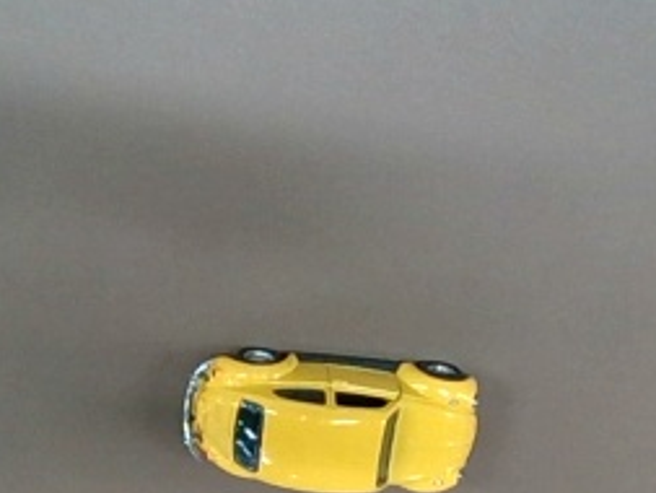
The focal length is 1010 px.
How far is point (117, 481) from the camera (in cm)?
39.0
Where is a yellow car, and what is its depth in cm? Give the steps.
Position in the image: (320, 424)
Edges: (186, 413), (473, 434)
Apparent size = sqrt((473 - 186)^2 + (434 - 413)^2) = 288 px
True size ≈ 10.6 cm
Depth = focal length * true size / apparent size = 1010 * 10.6 / 288 = 37.2 cm
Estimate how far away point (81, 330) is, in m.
0.37
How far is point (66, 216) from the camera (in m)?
0.35
